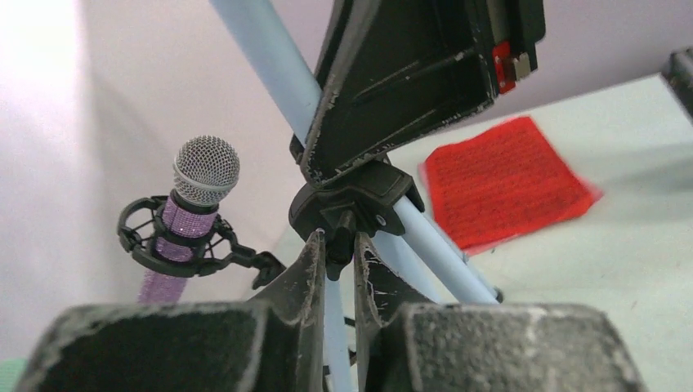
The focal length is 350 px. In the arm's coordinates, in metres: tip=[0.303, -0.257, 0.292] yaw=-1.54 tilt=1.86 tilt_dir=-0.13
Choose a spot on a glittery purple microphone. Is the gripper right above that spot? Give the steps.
Glittery purple microphone: at (205, 165)
Going straight down, the gripper lands at: (344, 239)
Gap right in the image: about -0.104 m
Gap up in the image: about 0.120 m
Image right, in the arm's axes = (cos(yaw), sin(yaw)) = (cos(-1.54), sin(-1.54)) = (0.031, -1.000)
Image up, in the arm's axes = (-sin(yaw), cos(yaw)) = (1.000, 0.031)
Move = gap right * image right + gap up * image up = -0.104 * (0.031, -1.000) + 0.120 * (1.000, 0.031) = (0.117, 0.108) m
Target = tip + move = (0.303, -0.257) + (0.117, 0.108) = (0.420, -0.149) m
Length of the move = sqrt(0.117^2 + 0.108^2) = 0.159 m
Lined up (within 0.02 m)? 0.159 >= 0.02, so no
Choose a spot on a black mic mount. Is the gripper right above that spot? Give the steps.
Black mic mount: at (205, 263)
Going straight down, the gripper lands at: (344, 239)
Gap right in the image: about -0.161 m
Gap up in the image: about 0.110 m (measured in the arm's xy plane; from this camera angle, the point appears below the landing spot)
Image right, in the arm's axes = (cos(yaw), sin(yaw)) = (cos(-1.54), sin(-1.54)) = (0.031, -1.000)
Image up, in the arm's axes = (-sin(yaw), cos(yaw)) = (1.000, 0.031)
Move = gap right * image right + gap up * image up = -0.161 * (0.031, -1.000) + 0.110 * (1.000, 0.031) = (0.105, 0.164) m
Target = tip + move = (0.303, -0.257) + (0.105, 0.164) = (0.408, -0.093) m
Length of the move = sqrt(0.105^2 + 0.164^2) = 0.195 m
Lined up (within 0.02 m)? 0.195 >= 0.02, so no
